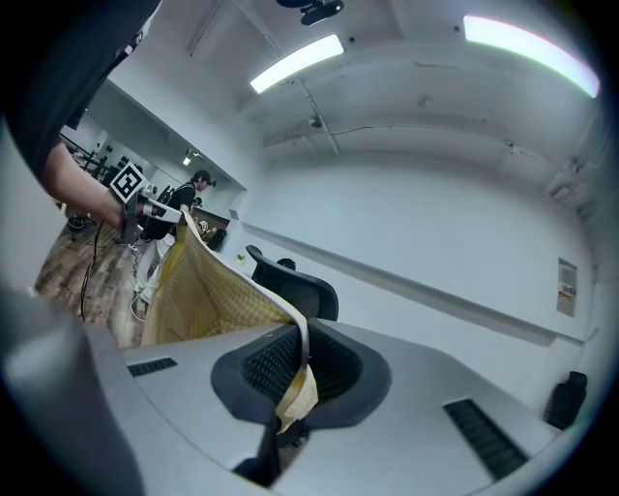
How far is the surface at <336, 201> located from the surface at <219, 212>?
about 3.24 meters
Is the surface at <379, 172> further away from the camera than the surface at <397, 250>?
yes
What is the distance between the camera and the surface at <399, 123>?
about 1.30 meters
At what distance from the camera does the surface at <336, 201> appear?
about 1.98 meters
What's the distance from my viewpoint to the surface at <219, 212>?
about 3.55 meters
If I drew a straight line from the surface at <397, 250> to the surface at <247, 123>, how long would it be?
about 3.64 meters
